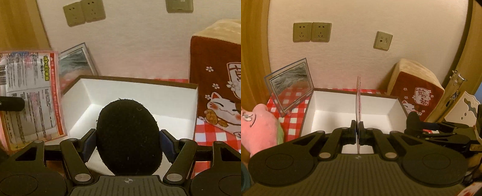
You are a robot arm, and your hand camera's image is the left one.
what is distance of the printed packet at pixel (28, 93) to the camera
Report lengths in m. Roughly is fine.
0.19
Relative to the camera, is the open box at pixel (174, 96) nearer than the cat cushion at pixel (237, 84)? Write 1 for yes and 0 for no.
0
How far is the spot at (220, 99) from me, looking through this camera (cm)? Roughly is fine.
29
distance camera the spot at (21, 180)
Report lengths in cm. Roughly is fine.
5
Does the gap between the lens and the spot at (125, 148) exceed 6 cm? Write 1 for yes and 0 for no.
1
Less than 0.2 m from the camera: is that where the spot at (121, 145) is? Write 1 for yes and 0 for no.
1
